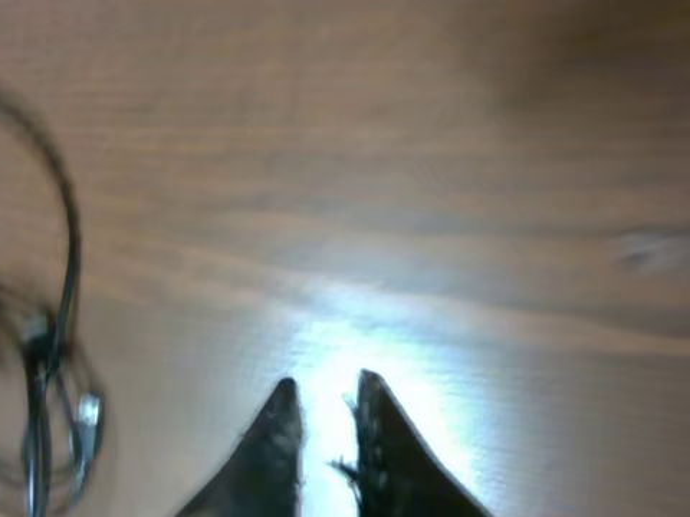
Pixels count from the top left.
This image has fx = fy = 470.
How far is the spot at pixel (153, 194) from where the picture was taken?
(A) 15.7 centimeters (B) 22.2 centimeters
B

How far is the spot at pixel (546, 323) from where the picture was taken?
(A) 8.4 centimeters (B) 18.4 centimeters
B

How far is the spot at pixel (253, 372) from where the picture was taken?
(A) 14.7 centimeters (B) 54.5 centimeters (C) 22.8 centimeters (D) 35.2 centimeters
C

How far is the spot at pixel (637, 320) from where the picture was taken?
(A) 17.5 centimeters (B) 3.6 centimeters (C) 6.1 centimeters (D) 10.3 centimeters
A

